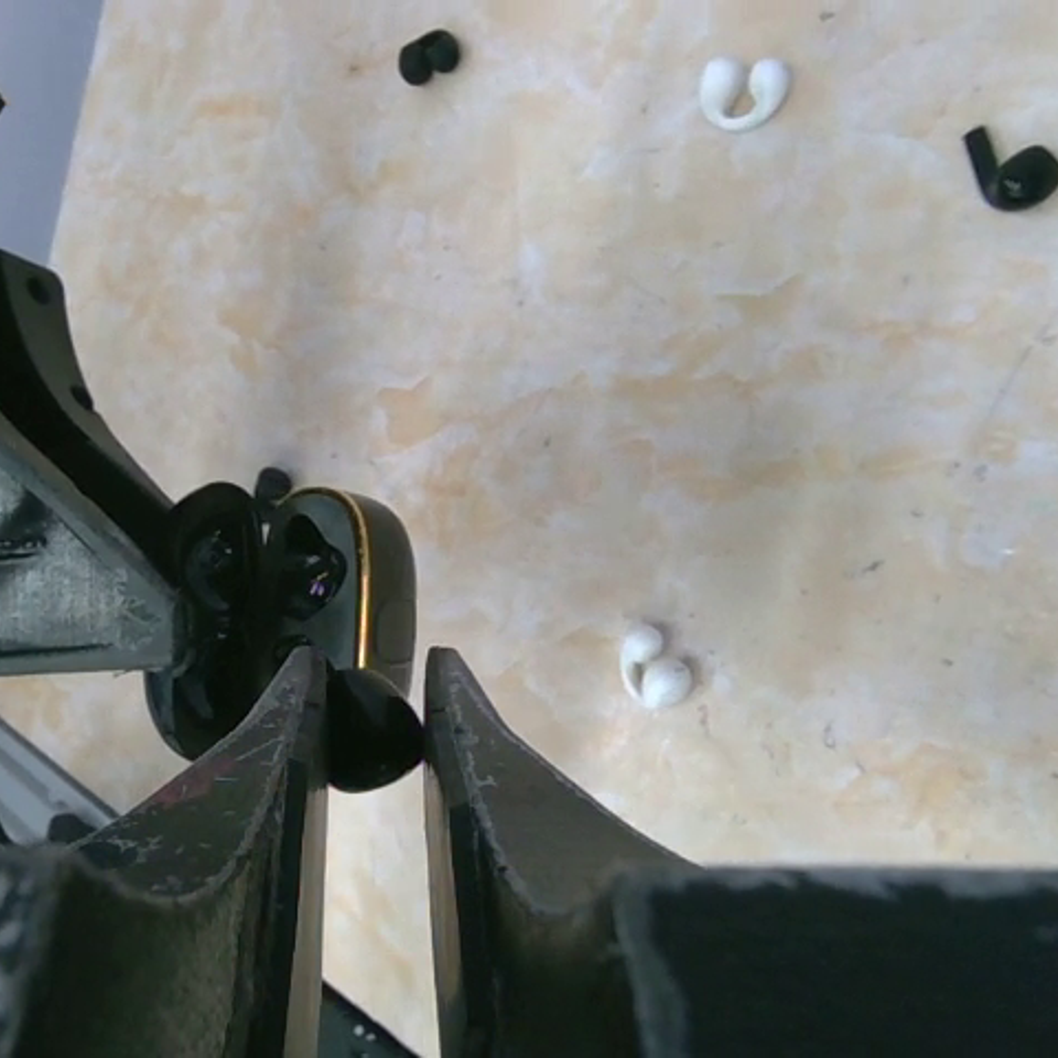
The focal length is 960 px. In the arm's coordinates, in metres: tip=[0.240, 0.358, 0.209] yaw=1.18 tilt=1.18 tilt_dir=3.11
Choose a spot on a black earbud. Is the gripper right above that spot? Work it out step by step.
Black earbud: pixel (1021, 181)
Spot straight below the gripper: (794, 686)
Offset right in the image ≈ 0.076 m
Offset up in the image ≈ 0.134 m
Image right, in the arm's axes = (cos(yaw), sin(yaw)) = (cos(1.18), sin(1.18)) = (0.381, 0.925)
Image up, in the arm's axes = (-sin(yaw), cos(yaw)) = (-0.925, 0.381)
Move = offset right × image right + offset up × image up = 0.076 × (0.381, 0.925) + 0.134 × (-0.925, 0.381) = (-0.095, 0.121) m
Target = tip + move = (0.240, 0.358) + (-0.095, 0.121) = (0.145, 0.479) m
Distance to move = √((-0.095)² + 0.121²) = 0.154 m
Lined up (within 0.02 m)? 0.154 ≥ 0.02, so no
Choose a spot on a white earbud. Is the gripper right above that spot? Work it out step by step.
White earbud: pixel (721, 78)
Spot straight below the gripper: (794, 686)
Offset right in the image ≈ -0.002 m
Offset up in the image ≈ 0.196 m
Image right, in the arm's axes = (cos(yaw), sin(yaw)) = (cos(1.18), sin(1.18)) = (0.381, 0.925)
Image up, in the arm's axes = (-sin(yaw), cos(yaw)) = (-0.925, 0.381)
Move = offset right × image right + offset up × image up = -0.002 × (0.381, 0.925) + 0.196 × (-0.925, 0.381) = (-0.182, 0.073) m
Target = tip + move = (0.240, 0.358) + (-0.182, 0.073) = (0.058, 0.431) m
Distance to move = √((-0.182)² + 0.073²) = 0.196 m
Lined up (within 0.02 m)? 0.196 ≥ 0.02, so no
